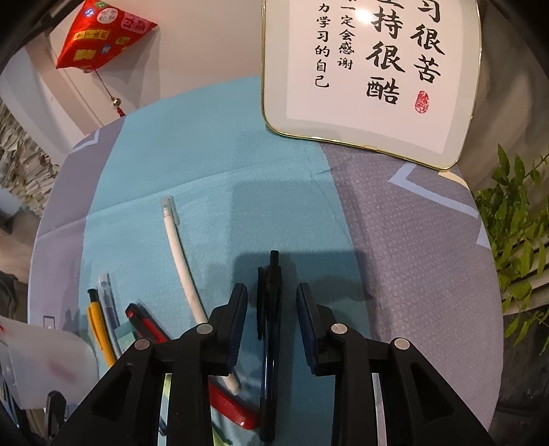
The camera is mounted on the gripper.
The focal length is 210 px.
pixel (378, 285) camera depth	12.4 centimeters
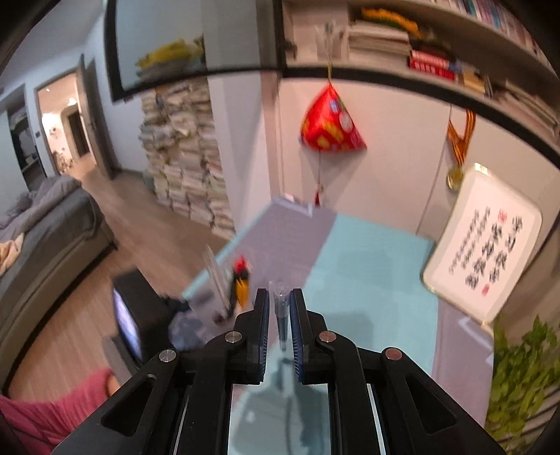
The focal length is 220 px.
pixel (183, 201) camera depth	135.4 centimeters
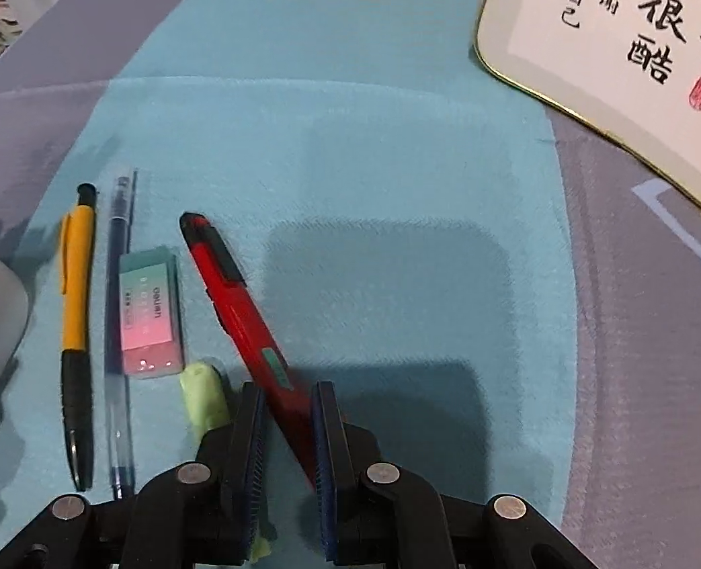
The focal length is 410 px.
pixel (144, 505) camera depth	6.3 centimeters
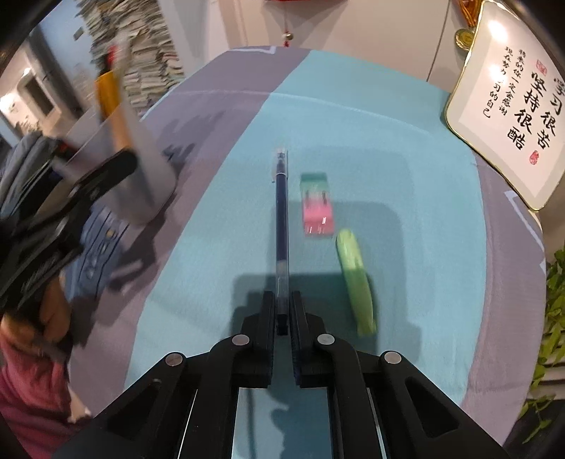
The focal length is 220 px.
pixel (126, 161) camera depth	10.6 centimeters
